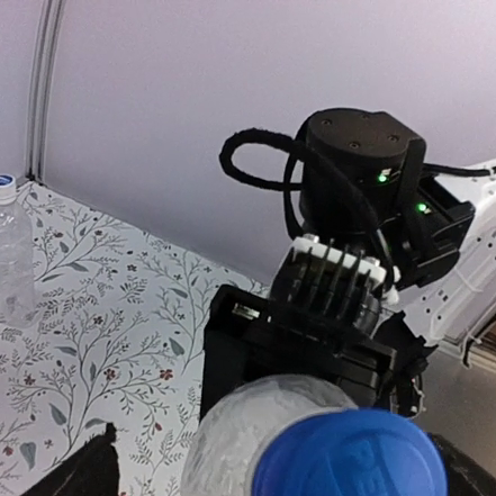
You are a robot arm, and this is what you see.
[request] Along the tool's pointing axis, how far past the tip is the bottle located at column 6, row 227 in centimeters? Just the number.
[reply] 27.3
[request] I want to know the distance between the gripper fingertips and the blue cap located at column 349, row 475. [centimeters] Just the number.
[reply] 5.1
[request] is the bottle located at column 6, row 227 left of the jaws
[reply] Yes
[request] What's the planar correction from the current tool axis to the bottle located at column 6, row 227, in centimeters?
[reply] left 28.7, down 2.8
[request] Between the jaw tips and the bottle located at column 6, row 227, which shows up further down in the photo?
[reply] The jaw tips
